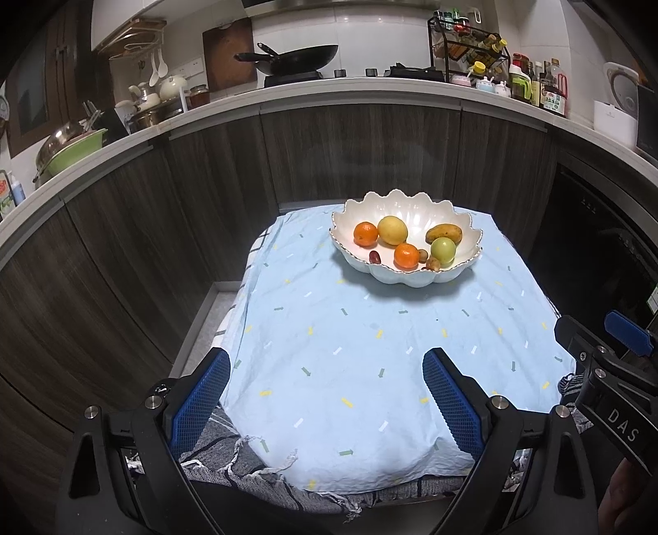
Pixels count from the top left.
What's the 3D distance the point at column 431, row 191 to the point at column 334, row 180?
317 millimetres
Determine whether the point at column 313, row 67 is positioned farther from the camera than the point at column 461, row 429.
yep
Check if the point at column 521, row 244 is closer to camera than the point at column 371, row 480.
nope
